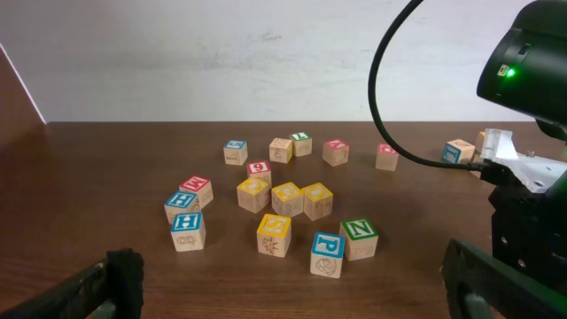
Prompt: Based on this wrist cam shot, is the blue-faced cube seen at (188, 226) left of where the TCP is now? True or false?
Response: true

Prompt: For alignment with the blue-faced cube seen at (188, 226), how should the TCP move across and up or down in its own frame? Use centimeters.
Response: You'd move 10.2 cm to the left and 12.6 cm down.

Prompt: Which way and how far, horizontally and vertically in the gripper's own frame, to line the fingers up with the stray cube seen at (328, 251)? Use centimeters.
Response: In the tool frame, pointing the fingers straight at the stray cube seen at (328, 251) calls for a shift of 4.3 cm to the right and 12.9 cm down.

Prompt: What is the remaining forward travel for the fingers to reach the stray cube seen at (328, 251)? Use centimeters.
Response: 14.0 cm or so.

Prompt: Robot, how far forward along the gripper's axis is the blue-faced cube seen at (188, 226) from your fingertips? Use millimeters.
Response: Approx. 172 mm.

